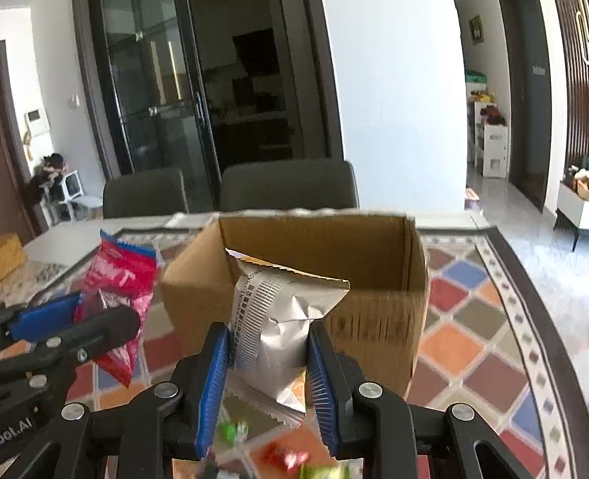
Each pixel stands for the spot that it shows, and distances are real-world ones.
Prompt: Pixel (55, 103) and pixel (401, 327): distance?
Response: Roughly 2.49 m.

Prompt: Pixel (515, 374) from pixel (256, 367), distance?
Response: Roughly 0.33 m.

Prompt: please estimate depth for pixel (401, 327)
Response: Roughly 0.21 m.

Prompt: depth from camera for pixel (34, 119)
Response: Roughly 1.61 m.

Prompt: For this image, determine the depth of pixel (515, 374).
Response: Roughly 0.27 m.

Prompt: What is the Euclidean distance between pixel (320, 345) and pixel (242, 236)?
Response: Roughly 0.29 m.

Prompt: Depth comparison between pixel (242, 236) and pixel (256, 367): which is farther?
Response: Pixel (242, 236).

